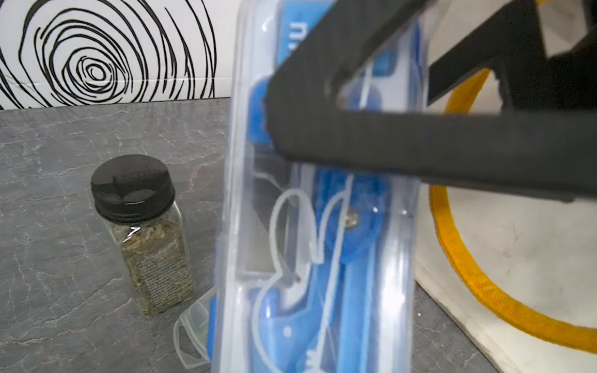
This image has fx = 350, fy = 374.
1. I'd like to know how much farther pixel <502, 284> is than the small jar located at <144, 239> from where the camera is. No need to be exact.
7 centimetres.
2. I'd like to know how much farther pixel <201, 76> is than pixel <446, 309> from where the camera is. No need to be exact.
22 centimetres.
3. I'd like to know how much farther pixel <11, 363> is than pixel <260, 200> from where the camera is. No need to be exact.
13 centimetres.
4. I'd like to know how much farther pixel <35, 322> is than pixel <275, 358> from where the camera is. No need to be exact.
16 centimetres.
